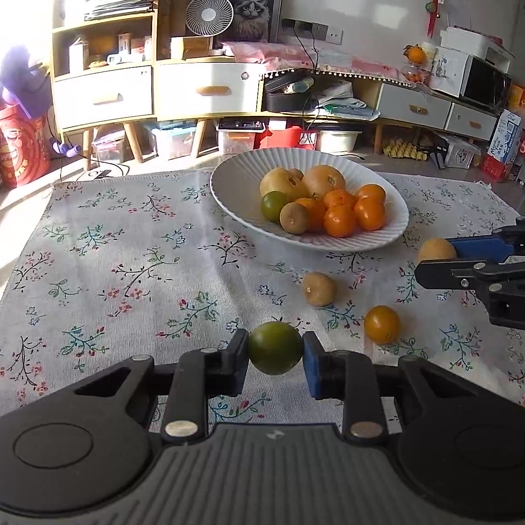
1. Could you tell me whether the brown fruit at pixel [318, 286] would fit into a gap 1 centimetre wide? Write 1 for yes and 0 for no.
0
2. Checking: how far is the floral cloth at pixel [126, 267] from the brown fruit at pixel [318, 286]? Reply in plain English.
15.9 centimetres or so.
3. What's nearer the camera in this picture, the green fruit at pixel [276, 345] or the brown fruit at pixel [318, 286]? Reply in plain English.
The green fruit is nearer the lens.
